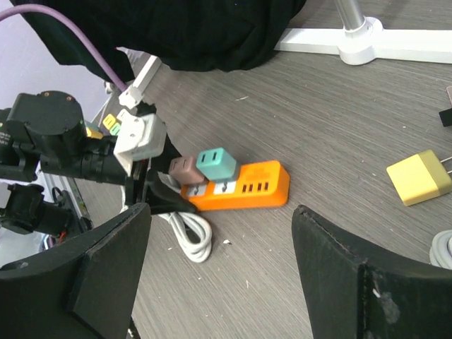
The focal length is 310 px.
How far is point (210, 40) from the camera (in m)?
0.488
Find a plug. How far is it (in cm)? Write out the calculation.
Pixel: (419, 174)
Endpoints: (419, 153), (436, 196)
Span in the image = sqrt((436 - 419)**2 + (196 - 153)**2) = 46 px
True span ~ 4.3 cm
Depth = focal length * true span / span in the image = 310 * 4.3 / 46 = 29.0 cm
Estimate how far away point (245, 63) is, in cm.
51.9
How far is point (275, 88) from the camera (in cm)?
47.9
